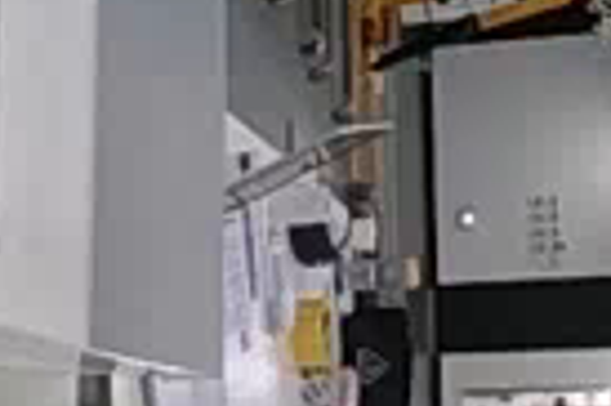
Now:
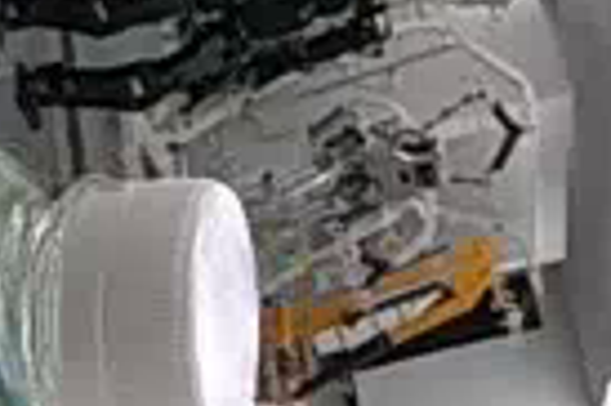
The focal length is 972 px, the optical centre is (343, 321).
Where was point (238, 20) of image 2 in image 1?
out of view
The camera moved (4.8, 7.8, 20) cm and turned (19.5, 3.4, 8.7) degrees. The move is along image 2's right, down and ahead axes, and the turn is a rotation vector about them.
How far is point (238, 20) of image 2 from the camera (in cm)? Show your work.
Same point in image 1: out of view, so can't triangulate
Estimated depth: about 301.3 cm
